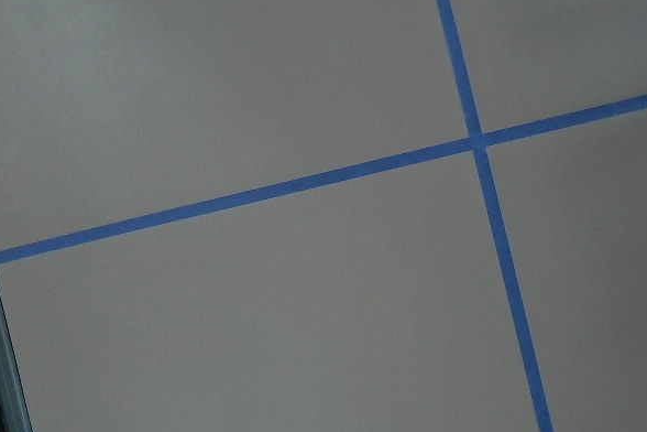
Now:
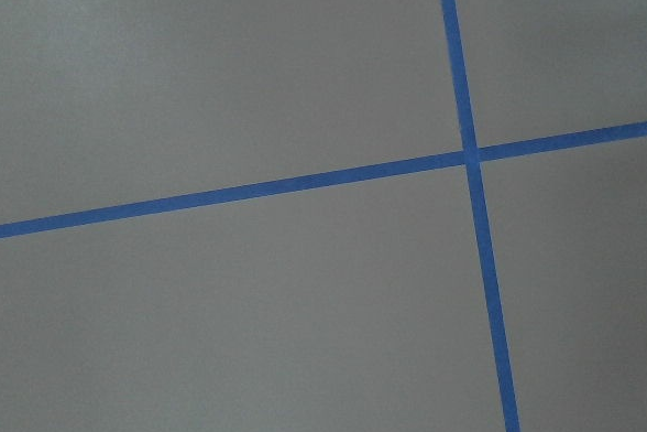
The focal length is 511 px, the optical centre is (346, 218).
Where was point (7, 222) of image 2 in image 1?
[42, 239]
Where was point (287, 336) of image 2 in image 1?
[316, 326]
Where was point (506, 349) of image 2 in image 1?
[525, 322]
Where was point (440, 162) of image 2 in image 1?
[448, 150]
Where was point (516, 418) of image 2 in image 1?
[540, 387]
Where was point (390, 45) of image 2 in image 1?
[392, 44]
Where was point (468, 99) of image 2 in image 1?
[469, 89]
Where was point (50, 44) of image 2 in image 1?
[72, 68]
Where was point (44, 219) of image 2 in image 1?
[78, 234]
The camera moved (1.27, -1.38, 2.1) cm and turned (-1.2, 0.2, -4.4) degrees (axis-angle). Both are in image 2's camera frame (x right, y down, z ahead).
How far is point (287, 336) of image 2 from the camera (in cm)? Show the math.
In image 1: (316, 326)
Lens distortion: small
Corrected for the turn = (316, 326) rotated by (1.2, -0.2, 4.4) degrees = (307, 312)
Parallax in y = 312 − 336 = -24 px
Pixels from centre = 312 − 218 = 94 px
Depth = (focal length × move down − pixels from centre × move ahead) / parallax = (511 × (-1.38) − 94 × 2.1) / (-24) = (-705.18 − 197.4) / (-24) = -902.58 / (-24) = 37.6 cm
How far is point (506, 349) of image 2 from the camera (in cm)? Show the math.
In image 1: (525, 322)
Lens distortion: small
Corrected for the turn = (525, 322) rotated by (1.2, -0.2, 4.4) degrees = (514, 324)
Parallax in y = 324 − 349 = -25 px
Pixels from centre = 324 − 218 = 106 px
Depth = (focal length × move down − pixels from centre × move ahead) / parallax = (511 × (-1.38) − 106 × 2.1) / (-25) = (-705.18 − 222.6) / (-25) = -927.78 / (-25) = 37.1 cm
